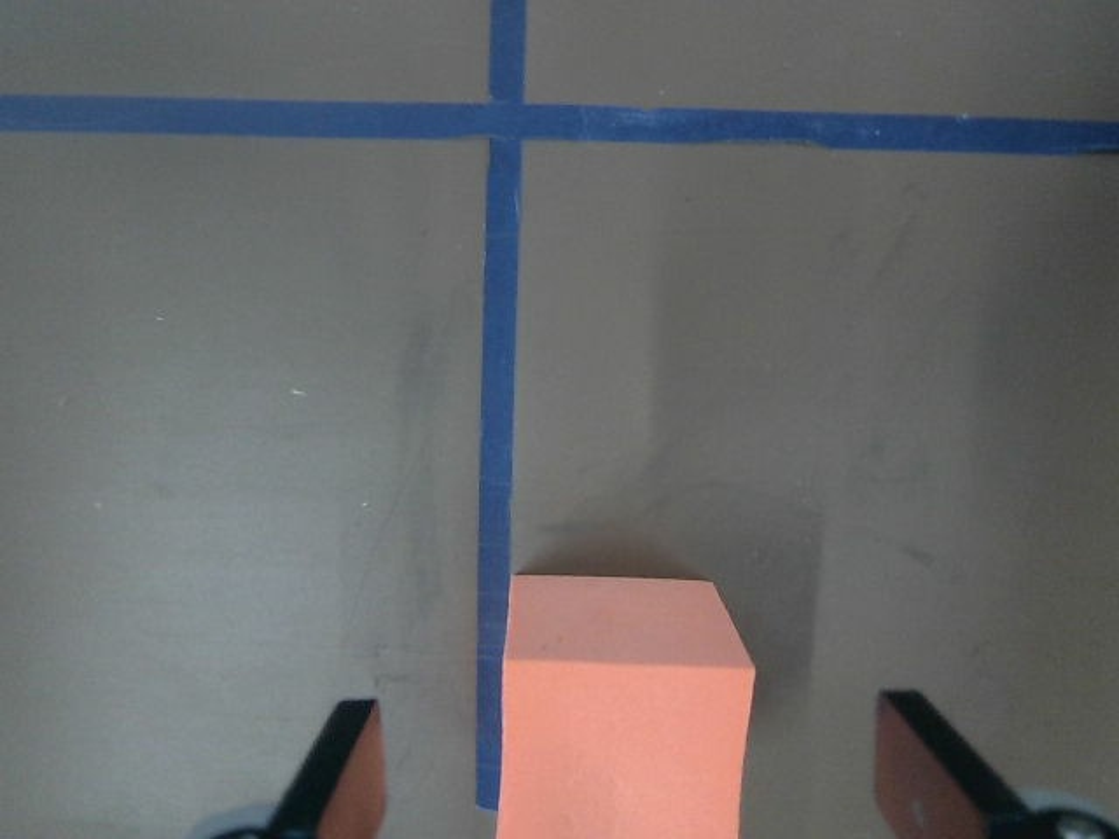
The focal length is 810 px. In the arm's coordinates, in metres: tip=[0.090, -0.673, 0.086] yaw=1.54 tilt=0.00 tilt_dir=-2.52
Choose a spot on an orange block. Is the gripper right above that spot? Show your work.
Orange block: at (626, 691)
Spot straight below the gripper: (611, 631)
Gap right in the picture: about 0.003 m
Gap up in the picture: about -0.011 m
Picture right, in the arm's axes = (cos(yaw), sin(yaw)) = (cos(1.54), sin(1.54)) = (0.031, 1.000)
Picture up, in the arm's axes = (-sin(yaw), cos(yaw)) = (-1.000, 0.031)
Move = gap right * picture right + gap up * picture up = 0.003 * (0.031, 1.000) + (-0.011) * (-1.000, 0.031) = (0.011, 0.003) m
Goal = tip + move = (0.090, -0.673) + (0.011, 0.003) = (0.101, -0.670) m
Distance to move = sqrt(0.011^2 + 0.003^2) = 0.011 m
Lined up (within 0.02 m)? 0.011 < 0.02, so yes
